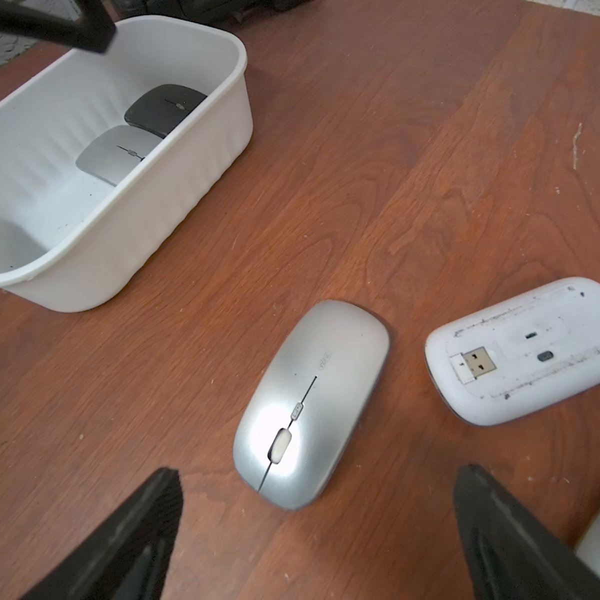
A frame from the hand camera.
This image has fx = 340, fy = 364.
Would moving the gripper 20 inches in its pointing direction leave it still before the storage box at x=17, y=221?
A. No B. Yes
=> A.
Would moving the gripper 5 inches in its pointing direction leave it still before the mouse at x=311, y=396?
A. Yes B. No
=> B.
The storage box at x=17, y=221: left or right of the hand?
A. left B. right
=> A.
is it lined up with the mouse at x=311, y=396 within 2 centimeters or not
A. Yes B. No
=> B.
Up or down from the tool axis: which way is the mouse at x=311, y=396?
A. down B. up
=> A.
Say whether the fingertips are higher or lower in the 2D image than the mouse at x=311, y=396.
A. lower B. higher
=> A.
